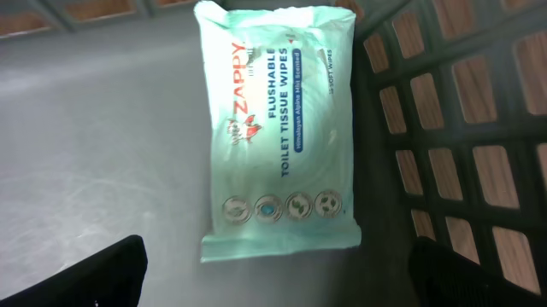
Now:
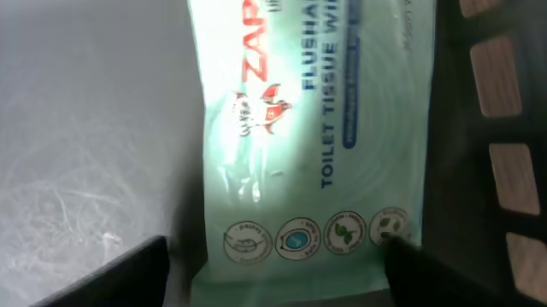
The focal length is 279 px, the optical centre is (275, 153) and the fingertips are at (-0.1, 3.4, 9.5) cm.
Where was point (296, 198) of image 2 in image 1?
[266, 182]
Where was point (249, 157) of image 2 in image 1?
[237, 157]
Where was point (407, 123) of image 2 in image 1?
[336, 138]
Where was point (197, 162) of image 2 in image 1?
[207, 166]
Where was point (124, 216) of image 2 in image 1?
[159, 201]
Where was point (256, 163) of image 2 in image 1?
[242, 160]
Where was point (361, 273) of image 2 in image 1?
[312, 234]
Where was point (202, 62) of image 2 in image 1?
[211, 103]
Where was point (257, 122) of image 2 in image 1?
[242, 136]
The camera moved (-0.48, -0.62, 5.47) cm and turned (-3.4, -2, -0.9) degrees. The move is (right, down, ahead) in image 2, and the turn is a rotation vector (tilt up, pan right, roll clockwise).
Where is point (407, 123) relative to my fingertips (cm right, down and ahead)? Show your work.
In image 1: (336, 138)
Lens distortion: small
Corrected for the turn = (336, 138) rotated by (3.4, 2, 0.9) degrees = (347, 122)
Parallax in x = 347 - 407 = -60 px
Pixels from centre = 347 - 275 = 72 px
Depth = (focal length × move right - pixels from centre × move ahead) / parallax = (279 × (-0.48) - 72 × 5.47) / (-60) = (-133.92 - 393.84) / (-60) = -527.76 / (-60) = 8.8 cm
Right of the camera = (x - centre x) × depth / focal length = (407 - 275) × 8.8 / 279 = 4.2 cm
Down from the camera = (y - centre y) × depth / focal length = (123 - 153) × 8.8 / 279 = -0.9 cm
From the fingertips = (right, down, depth) - fingertips = (4.2, -0.9, 8.8) - (-0.1, 3.4, 9.5) = (4.3, -4.3, -0.7) cm
Would closing now pinch that exact spot? no
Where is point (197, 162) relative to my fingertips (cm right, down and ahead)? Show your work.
In image 1: (207, 166)
Lens distortion: small
Corrected for the turn = (207, 166) rotated by (3.4, 2, 0.9) degrees = (217, 148)
Parallax in x = 217 - 197 = 20 px
Pixels from centre = 217 - 275 = -58 px
Depth = (focal length × move right - pixels from centre × move ahead) / parallax = (279 × (-0.48) - (-58) × 5.47) / 20 = (-133.92 - (-317.26)) / 20 = 183.34 / 20 = 9.2 cm
Right of the camera = (x - centre x) × depth / focal length = (197 - 275) × 9.2 / 279 = -2.6 cm
Down from the camera = (y - centre y) × depth / focal length = (162 - 153) × 9.2 / 279 = 0.3 cm
From the fingertips = (right, down, depth) - fingertips = (-2.6, 0.3, 9.2) - (-0.1, 3.4, 9.5) = (-2.5, -3.1, -0.3) cm
Would closing now pinch that exact spot? no
